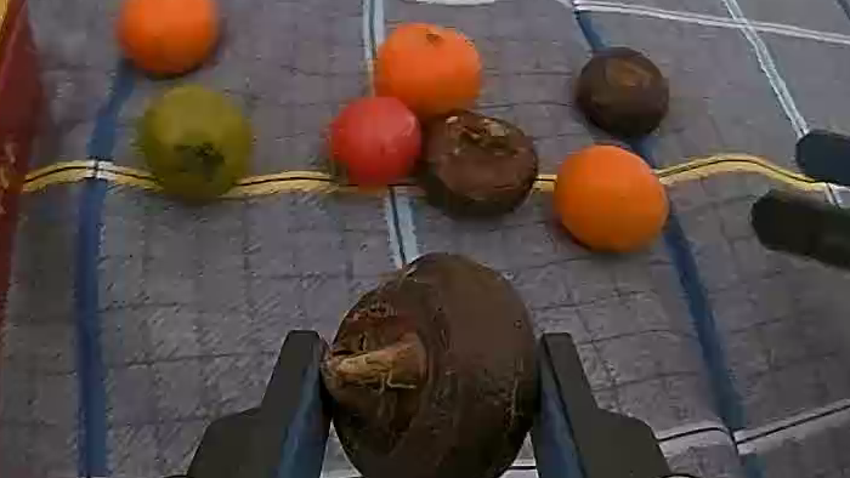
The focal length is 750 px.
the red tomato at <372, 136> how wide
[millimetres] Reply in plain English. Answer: Side to side, the width of the red tomato at <372, 136> is about 30 millimetres.
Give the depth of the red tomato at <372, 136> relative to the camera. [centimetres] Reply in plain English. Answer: In camera coordinates, the red tomato at <372, 136> has a depth of 24.2 centimetres.
